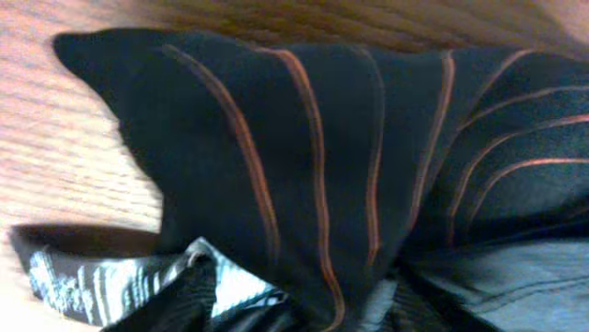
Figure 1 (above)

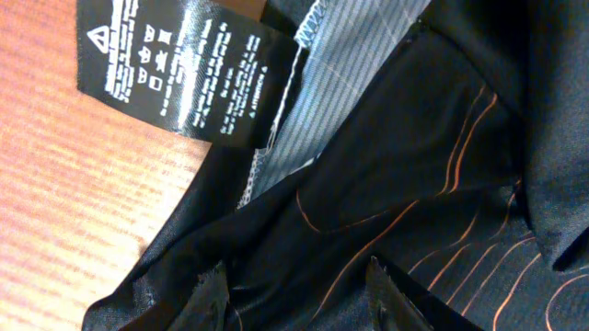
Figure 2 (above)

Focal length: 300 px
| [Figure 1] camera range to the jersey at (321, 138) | 6.7 cm |
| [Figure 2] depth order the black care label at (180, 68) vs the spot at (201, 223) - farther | the spot at (201, 223) |
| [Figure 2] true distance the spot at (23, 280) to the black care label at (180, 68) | 9.2 cm |
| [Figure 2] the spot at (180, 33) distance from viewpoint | 6.6 cm |
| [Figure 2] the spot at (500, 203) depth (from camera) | 9.3 cm |
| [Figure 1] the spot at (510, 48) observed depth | 6.5 cm |
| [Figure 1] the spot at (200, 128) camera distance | 6.7 cm |
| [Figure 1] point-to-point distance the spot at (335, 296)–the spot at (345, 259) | 1.2 cm |
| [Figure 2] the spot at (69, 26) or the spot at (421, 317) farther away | the spot at (69, 26) |
